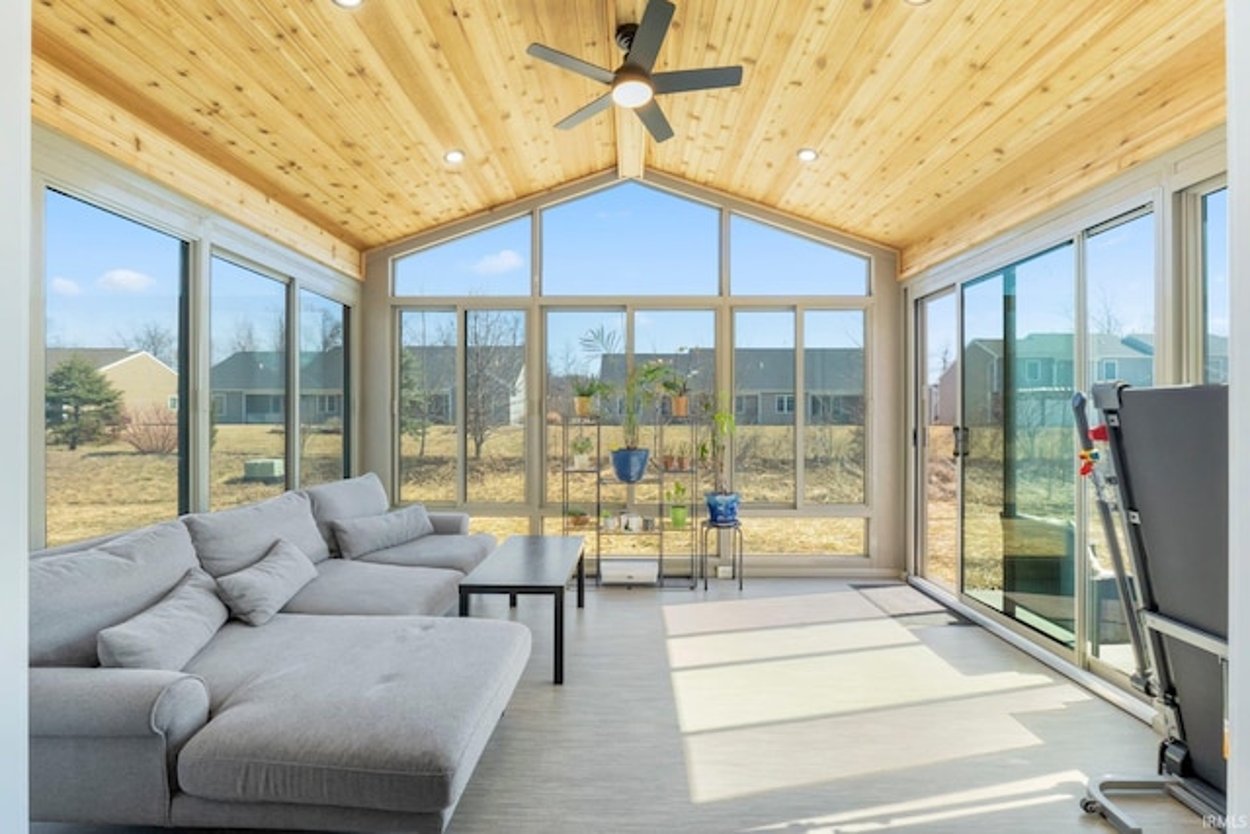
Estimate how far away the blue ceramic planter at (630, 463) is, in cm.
568.0
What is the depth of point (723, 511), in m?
5.574
